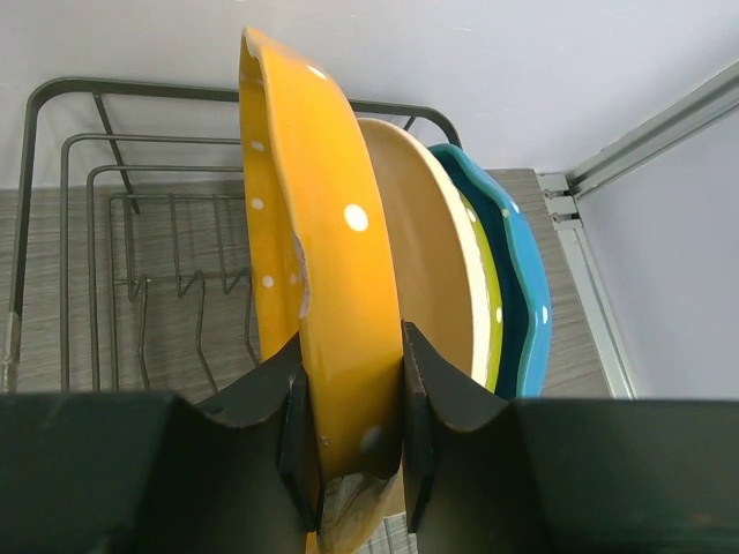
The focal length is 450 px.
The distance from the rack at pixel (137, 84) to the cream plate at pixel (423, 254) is 18.2 cm.
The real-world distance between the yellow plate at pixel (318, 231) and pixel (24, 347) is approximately 28.7 cm.
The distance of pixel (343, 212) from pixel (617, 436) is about 7.4 cm.
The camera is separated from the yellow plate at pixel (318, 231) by 9.5 cm.
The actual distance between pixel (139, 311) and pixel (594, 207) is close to 50.7 cm.
